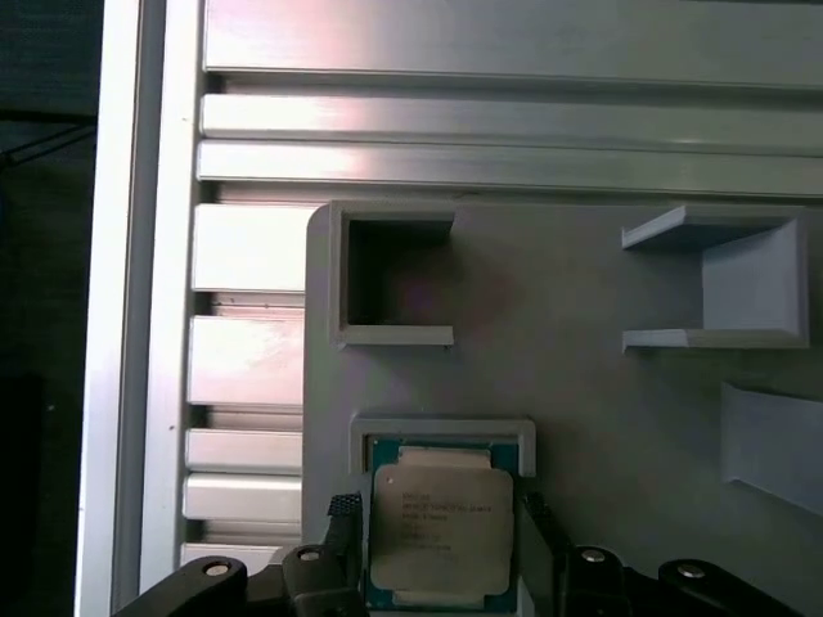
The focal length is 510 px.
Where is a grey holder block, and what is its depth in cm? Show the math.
Pixel: (750, 247)
Opposite edges: (715, 206), (716, 347)
Apparent size = √((716 − 715)² + (347 − 206)²) = 141 px
True size ≈ 3.8 cm
Depth = focal length × true size ÷ apparent size = 510 × 3.8 ÷ 141 = 13.7 cm
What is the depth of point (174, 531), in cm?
17.8
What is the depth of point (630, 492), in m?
0.170
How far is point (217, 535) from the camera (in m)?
0.179
